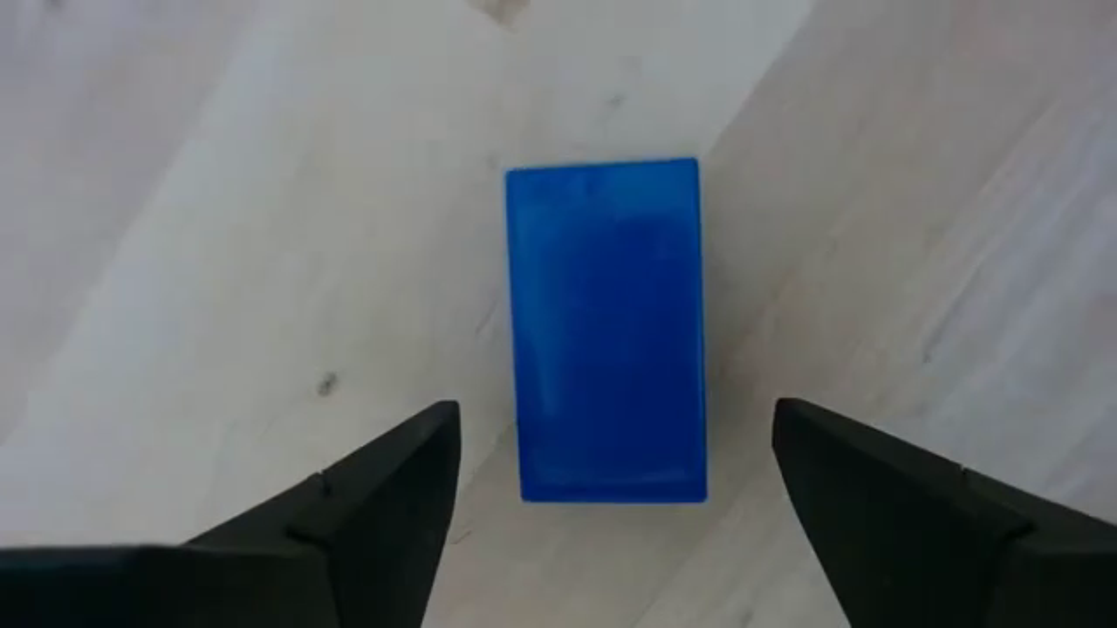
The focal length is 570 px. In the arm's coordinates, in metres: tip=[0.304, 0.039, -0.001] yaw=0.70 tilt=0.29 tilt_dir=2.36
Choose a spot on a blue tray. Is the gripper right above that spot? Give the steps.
Blue tray: at (603, 218)
Spot straight below the gripper: (615, 418)
Error right in the image ~ -0.003 m
Error up in the image ~ 0.038 m
Image right, in the arm's axes = (cos(yaw), sin(yaw)) = (cos(0.70), sin(0.70)) = (0.765, 0.644)
Image up, in the arm's axes = (-sin(yaw), cos(yaw)) = (-0.644, 0.765)
Move = error right * image right + error up * image up = -0.003 * (0.765, 0.644) + 0.038 * (-0.644, 0.765) = (-0.027, 0.027) m
Target = tip + move = (0.304, 0.039) + (-0.027, 0.027) = (0.277, 0.066) m
Distance to move = sqrt((-0.027)**2 + 0.027**2) = 0.038 m
Lined up (within 0.02 m)? 0.038 >= 0.02, so no
